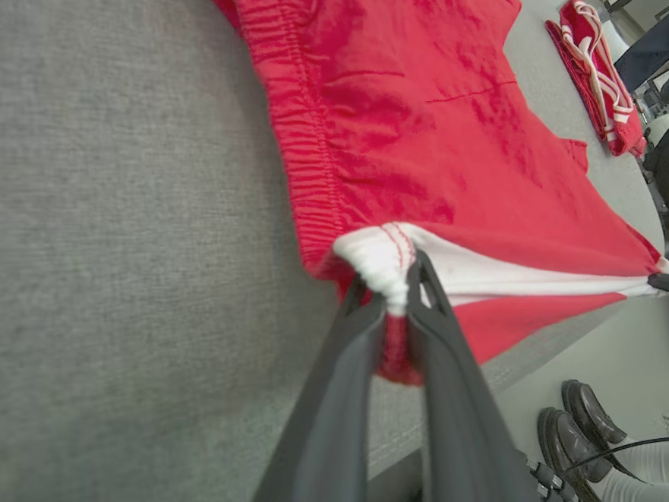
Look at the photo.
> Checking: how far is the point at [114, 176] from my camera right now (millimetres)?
124 mm
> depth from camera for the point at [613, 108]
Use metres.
0.381 m
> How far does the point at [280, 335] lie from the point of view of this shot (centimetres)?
14.2 cm
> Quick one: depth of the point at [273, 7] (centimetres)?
14.7 cm
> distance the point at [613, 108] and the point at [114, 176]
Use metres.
0.490 m
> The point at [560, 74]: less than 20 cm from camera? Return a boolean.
false
